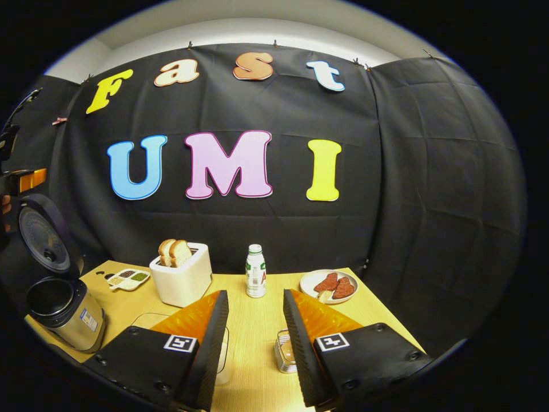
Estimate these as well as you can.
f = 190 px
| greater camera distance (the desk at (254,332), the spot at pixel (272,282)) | the spot at pixel (272,282) |
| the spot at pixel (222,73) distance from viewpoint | 0.664 m |
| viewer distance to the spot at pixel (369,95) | 0.832 m |
